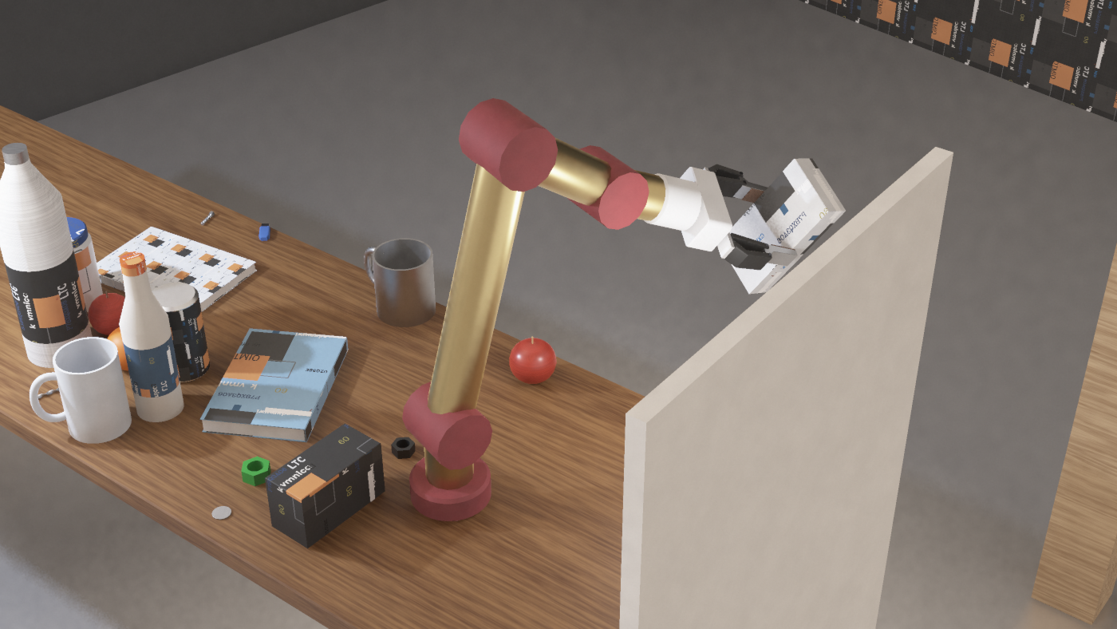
From the camera, how far is the bottle at pixel (x=39, y=259) (m)?
1.98 metres
camera distance: the surface at (x=1076, y=480) less than the surface at (x=34, y=84)? Write 1 for yes and 0 for no.
1
what is distance between the bottle at pixel (x=39, y=259) and the surface at (x=528, y=349)
Measure in m.
0.64 metres
For the box at pixel (x=325, y=485) and the surface at (x=396, y=312), which is farther from the camera?
the surface at (x=396, y=312)
depth of the book at pixel (x=275, y=385)
Measure in m.
2.01 metres
Determine whether the surface at (x=480, y=429) or the surface at (x=392, y=320) is closer to the camera.
the surface at (x=480, y=429)
How much distance separates the camera from the coin at pixel (x=221, y=512) (m)?
1.83 metres
